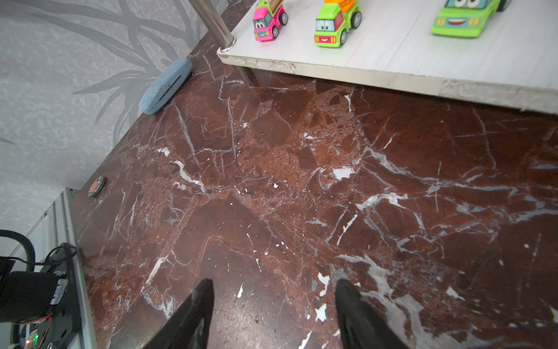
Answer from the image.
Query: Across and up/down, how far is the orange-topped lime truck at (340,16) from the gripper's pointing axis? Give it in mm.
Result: 65 to the right / 128 up
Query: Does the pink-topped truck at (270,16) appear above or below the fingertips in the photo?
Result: above
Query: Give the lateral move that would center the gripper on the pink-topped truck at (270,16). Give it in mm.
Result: 2 to the right
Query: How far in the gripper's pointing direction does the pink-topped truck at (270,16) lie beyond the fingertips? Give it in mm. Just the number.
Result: 236
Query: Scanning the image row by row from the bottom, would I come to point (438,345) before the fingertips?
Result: yes
